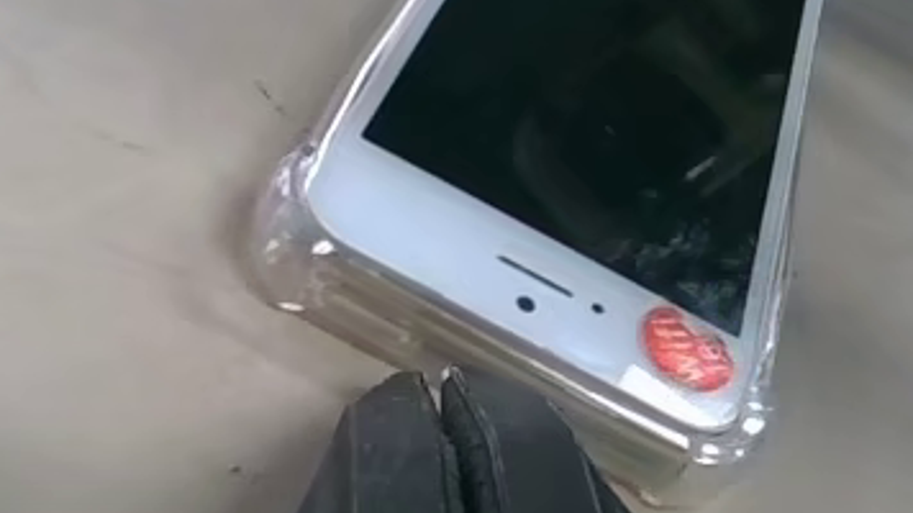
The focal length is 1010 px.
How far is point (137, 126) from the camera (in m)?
0.116
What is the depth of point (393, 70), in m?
0.123
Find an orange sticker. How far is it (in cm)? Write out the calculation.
Location: (688, 355)
Endpoints: (642, 324), (729, 380)
Apparent size = √((729 − 642)² + (380 − 324)²) = 103 px
True size ≈ 1.1 cm
Distance = focal length × true size ÷ apparent size = 1010 × 1.1 ÷ 103 = 10.8 cm
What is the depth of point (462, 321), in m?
0.107
